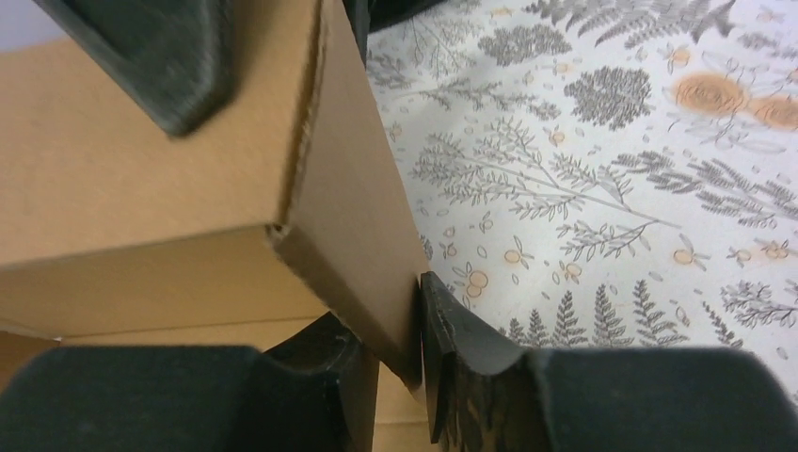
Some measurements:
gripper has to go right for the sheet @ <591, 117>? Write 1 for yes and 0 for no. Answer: 1
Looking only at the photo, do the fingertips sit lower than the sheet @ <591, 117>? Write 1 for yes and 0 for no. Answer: 1.
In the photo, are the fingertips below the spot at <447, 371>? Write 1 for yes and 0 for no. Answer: 0.
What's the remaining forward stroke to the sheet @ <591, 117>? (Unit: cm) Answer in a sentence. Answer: The sheet @ <591, 117> lies ahead of the gripper tips, along the gripper axis, by 15.7 centimeters.
